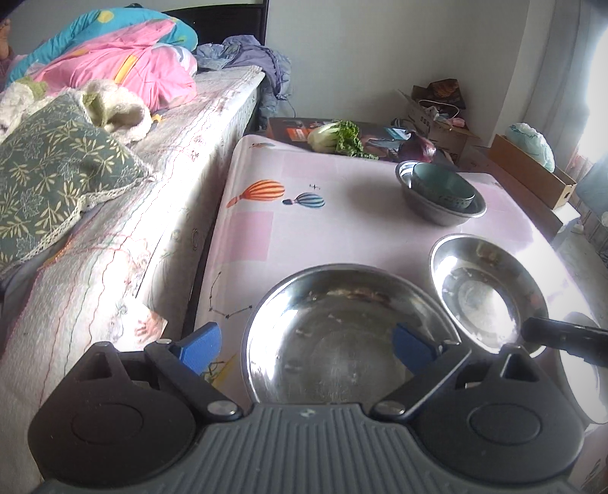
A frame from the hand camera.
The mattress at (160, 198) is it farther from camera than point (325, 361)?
Yes
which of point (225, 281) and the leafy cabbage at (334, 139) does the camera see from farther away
leafy cabbage at (334, 139)
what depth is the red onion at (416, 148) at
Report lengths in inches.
25.3
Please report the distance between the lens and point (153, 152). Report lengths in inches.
15.5
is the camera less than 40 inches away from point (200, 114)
Yes
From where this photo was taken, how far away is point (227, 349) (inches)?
9.8
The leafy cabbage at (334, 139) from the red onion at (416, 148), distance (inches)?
8.4
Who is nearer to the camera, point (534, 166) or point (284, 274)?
point (284, 274)
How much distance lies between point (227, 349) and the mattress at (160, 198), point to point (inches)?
8.1
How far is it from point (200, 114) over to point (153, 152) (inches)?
8.5
